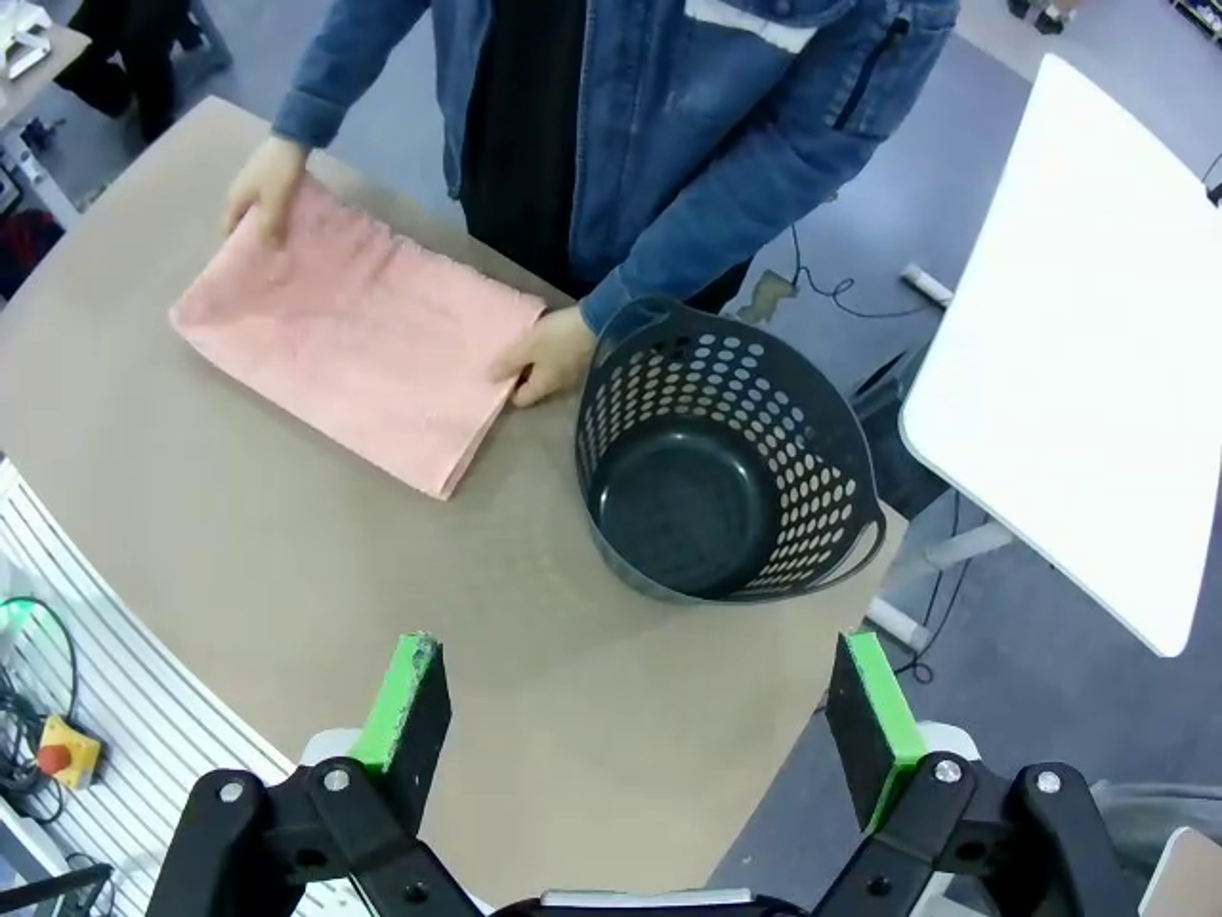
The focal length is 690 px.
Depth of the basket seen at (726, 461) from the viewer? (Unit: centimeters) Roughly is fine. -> 75 centimeters from the camera.
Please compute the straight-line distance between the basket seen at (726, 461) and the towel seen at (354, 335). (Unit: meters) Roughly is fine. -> roughly 0.44 meters
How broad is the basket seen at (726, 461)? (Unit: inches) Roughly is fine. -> I'd estimate 10 inches.
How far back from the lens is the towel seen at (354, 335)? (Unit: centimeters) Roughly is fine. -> About 73 centimeters.
